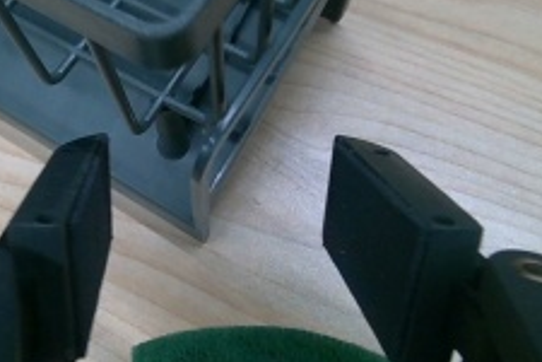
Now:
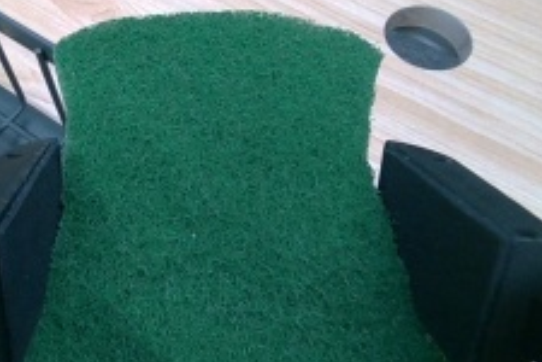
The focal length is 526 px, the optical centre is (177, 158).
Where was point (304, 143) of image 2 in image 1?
out of view
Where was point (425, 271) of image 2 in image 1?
on the gripper
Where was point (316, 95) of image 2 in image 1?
out of view
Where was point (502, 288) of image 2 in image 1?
on the gripper
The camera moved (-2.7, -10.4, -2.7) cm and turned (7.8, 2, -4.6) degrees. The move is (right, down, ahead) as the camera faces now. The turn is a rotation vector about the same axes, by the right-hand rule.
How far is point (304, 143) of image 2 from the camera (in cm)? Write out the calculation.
In image 1: out of view, so can't triangulate
Estimated depth ≈ 9.8 cm
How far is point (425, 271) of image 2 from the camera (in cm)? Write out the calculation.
In image 1: it moves with the camera, so can't triangulate
Estimated depth ≈ 8.3 cm
